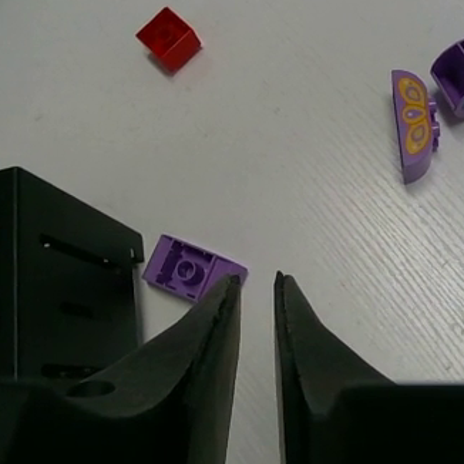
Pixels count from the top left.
Which way, up or down in the image, would the purple brick at x=181, y=268 have to slide to end up at the red lego at x=168, y=36?
Up.
Is the red lego at x=168, y=36 too wide for fingers limited to a 5 centimetres opening?
Nope.
